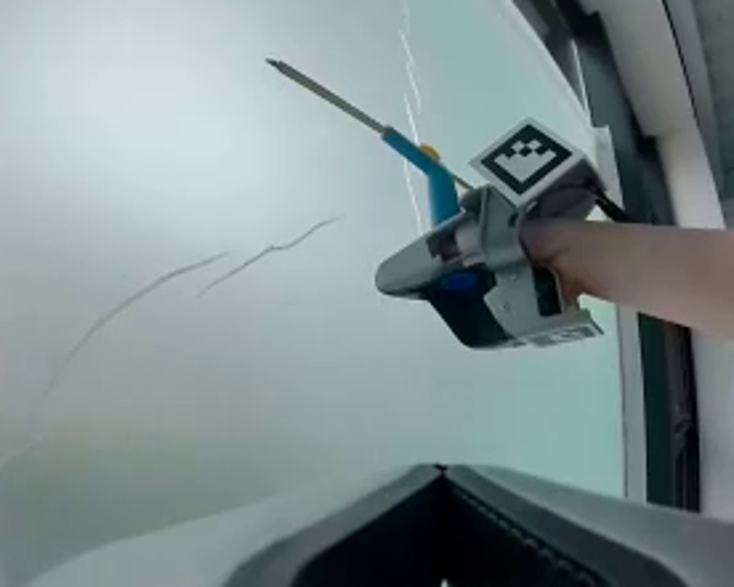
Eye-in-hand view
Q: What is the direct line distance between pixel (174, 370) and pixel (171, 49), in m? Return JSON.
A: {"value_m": 0.218}
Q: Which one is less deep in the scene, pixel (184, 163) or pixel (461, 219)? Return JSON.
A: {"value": "pixel (184, 163)"}
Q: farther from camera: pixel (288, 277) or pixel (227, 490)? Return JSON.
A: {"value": "pixel (288, 277)"}
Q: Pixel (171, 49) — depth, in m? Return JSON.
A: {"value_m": 0.249}
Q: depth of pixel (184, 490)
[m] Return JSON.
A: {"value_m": 0.227}
